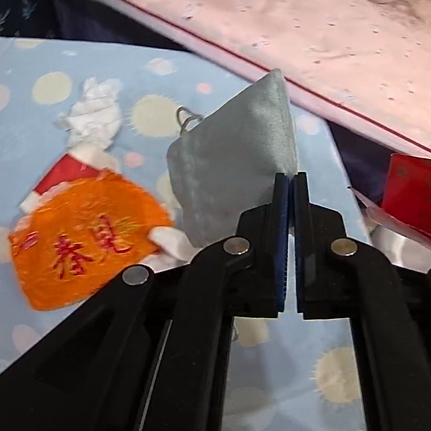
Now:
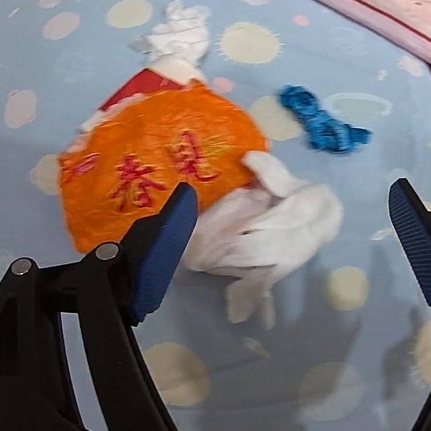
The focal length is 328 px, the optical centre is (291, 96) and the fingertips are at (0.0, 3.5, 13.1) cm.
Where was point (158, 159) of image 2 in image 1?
[84, 238]
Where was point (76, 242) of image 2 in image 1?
[31, 303]
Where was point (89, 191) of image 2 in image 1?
[35, 263]
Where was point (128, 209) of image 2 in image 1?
[66, 277]
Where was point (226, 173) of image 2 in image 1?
[137, 245]
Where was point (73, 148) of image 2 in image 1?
[18, 227]
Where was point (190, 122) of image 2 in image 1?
[105, 207]
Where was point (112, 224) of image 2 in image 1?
[57, 289]
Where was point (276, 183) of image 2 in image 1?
[179, 251]
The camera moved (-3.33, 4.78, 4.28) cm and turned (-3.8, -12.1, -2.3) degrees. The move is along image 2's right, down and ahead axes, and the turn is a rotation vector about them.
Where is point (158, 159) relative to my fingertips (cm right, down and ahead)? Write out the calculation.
In image 1: (84, 238)
Lens distortion: too large to triangulate
Depth ≈ 18.0 cm
Right of the camera ≈ -7.8 cm
Down from the camera ≈ 3.7 cm
From the fingertips = (right, down, depth) - fingertips = (-7.8, 3.7, 18.0) - (0.0, 3.5, 13.1) = (-7.8, 0.2, 4.9) cm
Between the fingers? no
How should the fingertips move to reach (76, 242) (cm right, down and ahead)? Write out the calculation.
In image 1: (31, 303)
Lens distortion: too large to triangulate
Depth ≈ 15.8 cm
Right of the camera ≈ -13.5 cm
Down from the camera ≈ 9.1 cm
From the fingertips = (right, down, depth) - fingertips = (-13.5, 9.1, 15.8) - (0.0, 3.5, 13.1) = (-13.5, 5.6, 2.7) cm
Between the fingers? no
